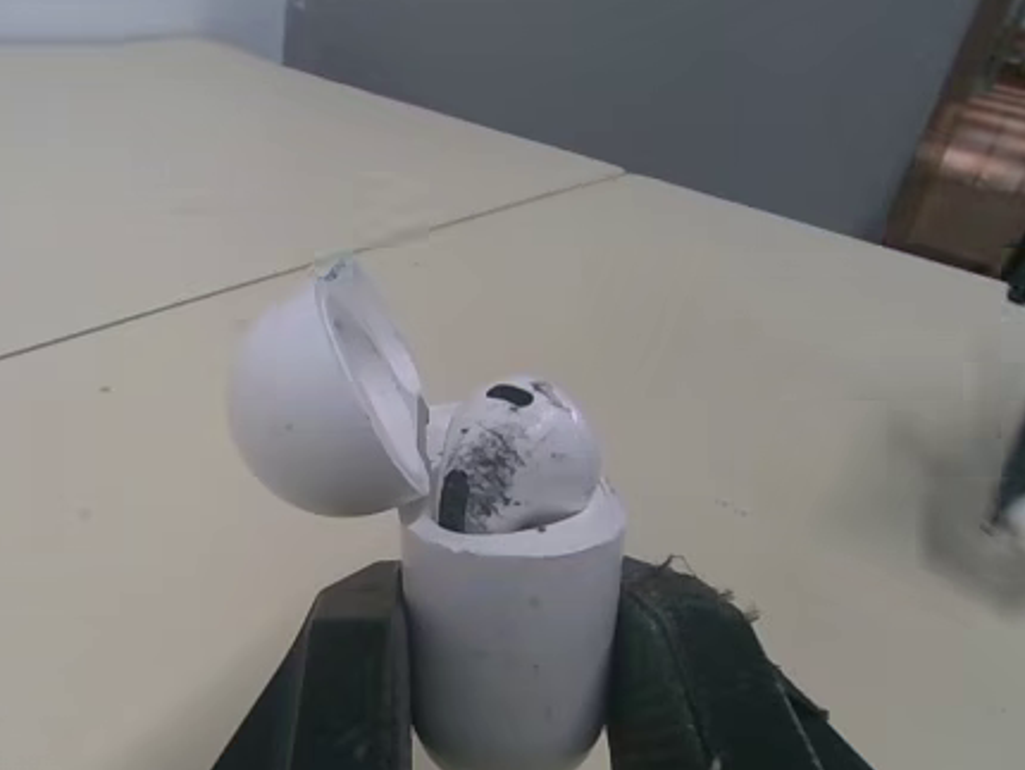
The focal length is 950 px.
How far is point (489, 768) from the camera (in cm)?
8.3
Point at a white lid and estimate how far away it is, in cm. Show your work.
Location: (325, 396)
Endpoints: (284, 300), (369, 513)
Size in the image = √((369 − 284)² + (513 − 300)²) = 229 px
Physical size ≈ 1.9 cm
Distance = focal length × physical size ÷ size in the image = 950 × 1.9 ÷ 229 = 7.9 cm
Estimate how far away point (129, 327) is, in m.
0.305
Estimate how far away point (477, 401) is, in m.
0.081
